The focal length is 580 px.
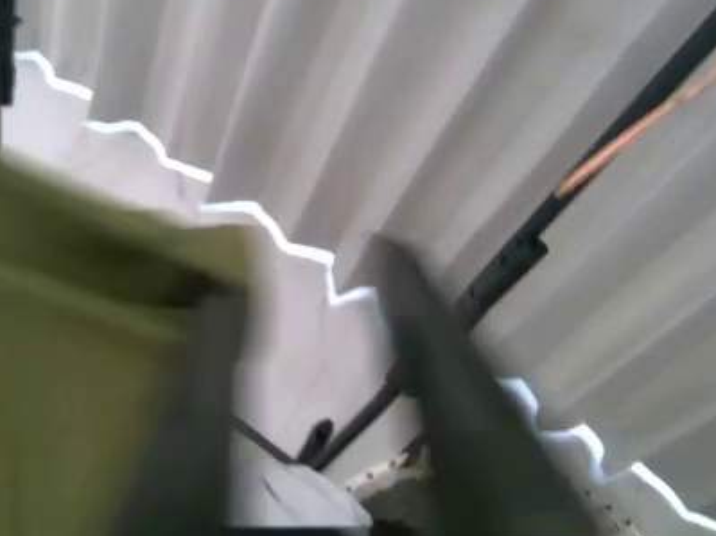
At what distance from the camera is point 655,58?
103.9 centimetres

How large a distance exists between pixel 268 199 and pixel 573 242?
72.8cm

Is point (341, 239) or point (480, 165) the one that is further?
point (341, 239)

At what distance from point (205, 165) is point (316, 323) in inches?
20.77

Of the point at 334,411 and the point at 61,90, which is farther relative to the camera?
the point at 61,90

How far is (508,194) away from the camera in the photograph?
1240 mm

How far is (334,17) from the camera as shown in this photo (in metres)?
1.196

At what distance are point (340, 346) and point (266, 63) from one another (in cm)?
67.9

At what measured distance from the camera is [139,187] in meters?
1.433

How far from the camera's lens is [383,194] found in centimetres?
135.9

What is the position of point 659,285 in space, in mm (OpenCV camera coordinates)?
(588, 36, 1236)

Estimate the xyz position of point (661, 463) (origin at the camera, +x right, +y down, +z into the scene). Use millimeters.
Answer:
(700, 458, 1460)

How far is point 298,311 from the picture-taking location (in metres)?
1.406

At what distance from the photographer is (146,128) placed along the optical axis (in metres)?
1.530

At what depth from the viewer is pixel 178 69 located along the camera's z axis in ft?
4.563

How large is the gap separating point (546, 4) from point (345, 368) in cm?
83.3

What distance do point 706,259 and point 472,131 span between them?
1.593ft

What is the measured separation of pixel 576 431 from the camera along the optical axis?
4.904 ft

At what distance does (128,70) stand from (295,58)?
0.486m

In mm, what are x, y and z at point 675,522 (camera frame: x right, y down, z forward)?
(750, 610, 1497)
